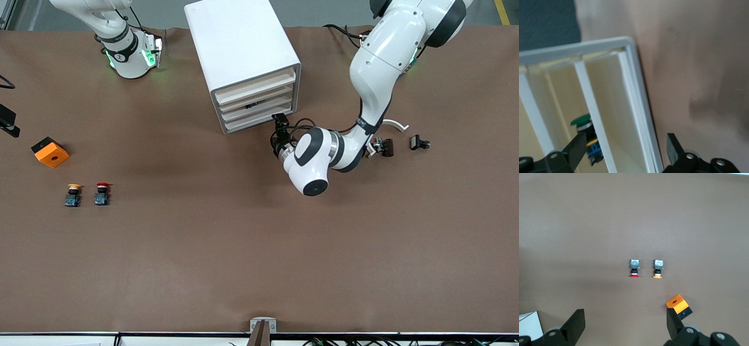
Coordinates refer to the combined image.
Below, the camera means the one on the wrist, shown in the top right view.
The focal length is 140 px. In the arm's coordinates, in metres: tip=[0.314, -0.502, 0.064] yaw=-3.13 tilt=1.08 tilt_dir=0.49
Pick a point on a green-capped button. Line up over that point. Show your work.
Green-capped button: at (585, 126)
Spot straight below the gripper: (670, 118)
Gap right in the image ≈ -0.079 m
Gap up in the image ≈ -0.024 m
Image right, in the arm's axes = (cos(yaw), sin(yaw)) = (cos(-3.13), sin(-3.13)) = (-1.000, -0.012)
Image up, in the arm's axes = (-sin(yaw), cos(yaw)) = (0.012, -1.000)
Move = gap right × image right + gap up × image up = -0.079 × (-1.000, -0.012) + (-0.024) × (0.012, -1.000) = (0.079, 0.025) m
New position = tip + move = (0.314, -0.502) + (0.079, 0.025) = (0.393, -0.477) m
Length of the move = √(0.079² + 0.025²) = 0.083 m
Lined up before moving (within 0.02 m)? 0.083 ≥ 0.02, so no
